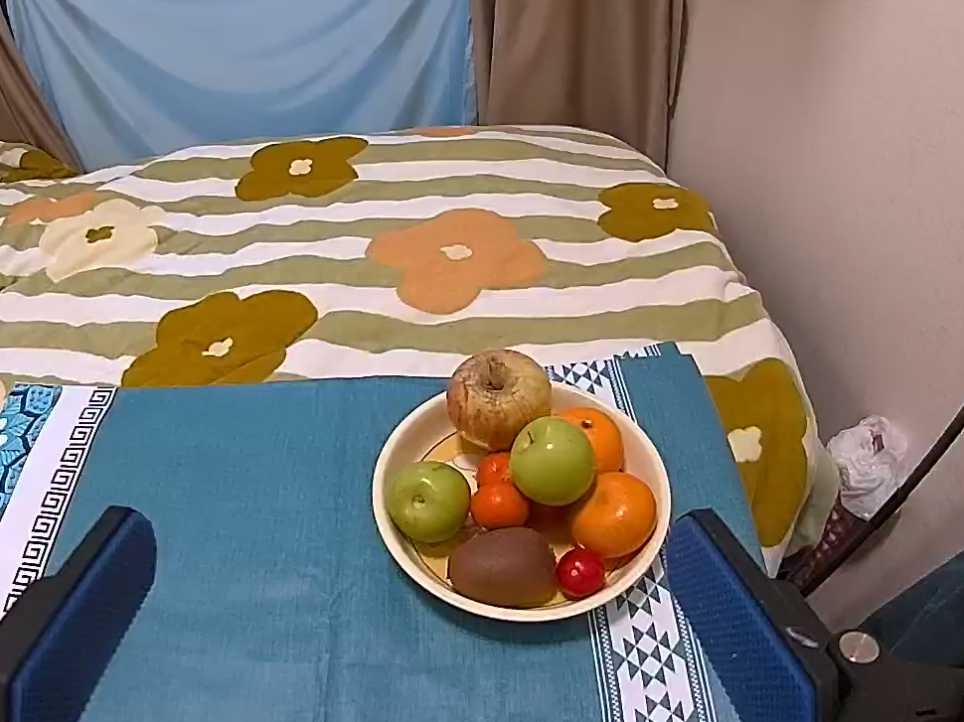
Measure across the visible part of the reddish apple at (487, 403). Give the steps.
Actual size ~ 7.0 cm
Opposite edges: (456, 430), (536, 363)
Size in the image = sqrt((536 - 456)**2 + (430 - 363)**2) = 104 px
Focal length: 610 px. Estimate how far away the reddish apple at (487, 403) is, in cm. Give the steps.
Depth = focal length * actual size / size in the image = 610 * 7.0 / 104 = 41.1 cm
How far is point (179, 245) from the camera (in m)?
1.079
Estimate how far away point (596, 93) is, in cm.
146.4
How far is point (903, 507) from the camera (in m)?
0.658
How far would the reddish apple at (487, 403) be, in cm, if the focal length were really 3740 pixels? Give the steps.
Depth = focal length * actual size / size in the image = 3740 * 7.0 / 104 = 251.7 cm
